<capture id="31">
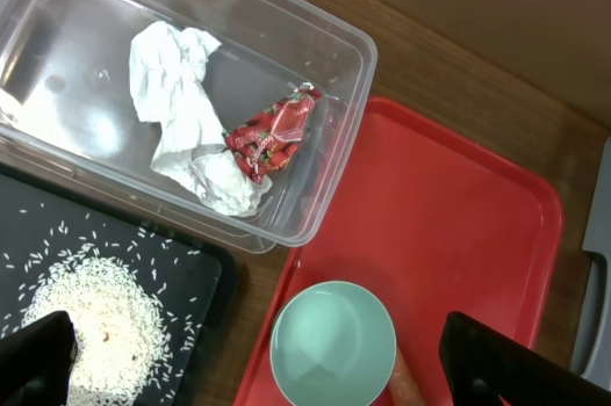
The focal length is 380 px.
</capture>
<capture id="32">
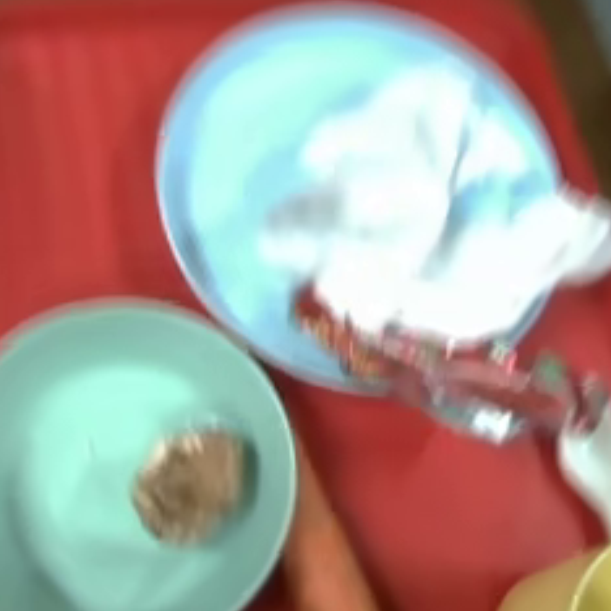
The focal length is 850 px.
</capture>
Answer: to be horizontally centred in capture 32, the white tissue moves left.
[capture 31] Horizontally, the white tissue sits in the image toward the left.
